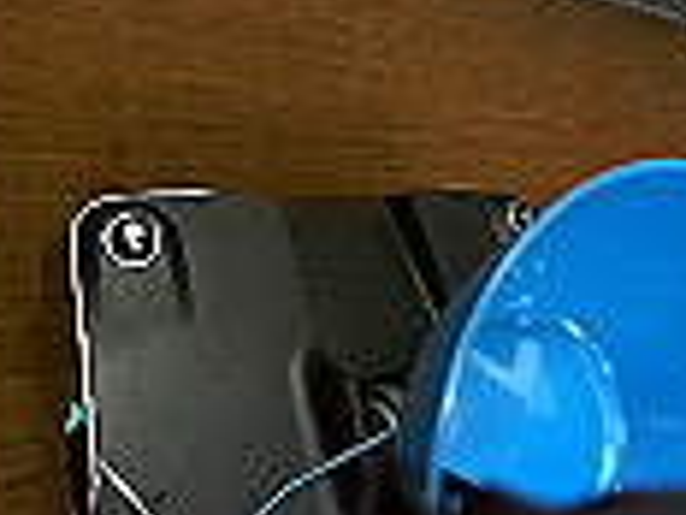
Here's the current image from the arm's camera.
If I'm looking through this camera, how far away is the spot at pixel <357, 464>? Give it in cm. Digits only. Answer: 50.0
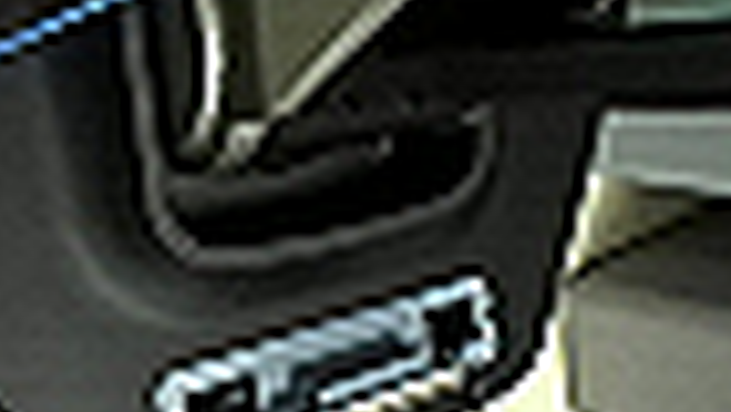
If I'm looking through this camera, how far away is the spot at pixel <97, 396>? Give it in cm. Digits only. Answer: 42.7
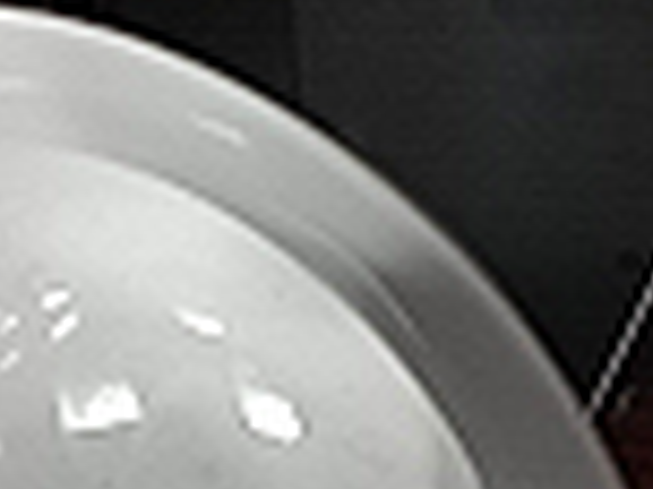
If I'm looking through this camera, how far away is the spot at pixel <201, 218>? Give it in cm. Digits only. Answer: 13.6
